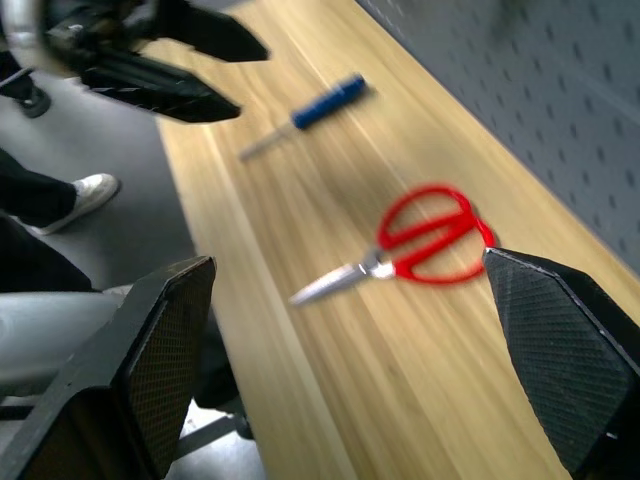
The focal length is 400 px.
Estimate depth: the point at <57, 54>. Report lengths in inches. 8 inches.
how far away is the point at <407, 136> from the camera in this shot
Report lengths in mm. 375 millimetres.
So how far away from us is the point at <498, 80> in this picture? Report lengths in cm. 32 centimetres.
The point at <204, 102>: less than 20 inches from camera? Yep.
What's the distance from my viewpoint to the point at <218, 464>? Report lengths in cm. 93 centimetres.
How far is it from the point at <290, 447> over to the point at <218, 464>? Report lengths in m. 0.81 metres.
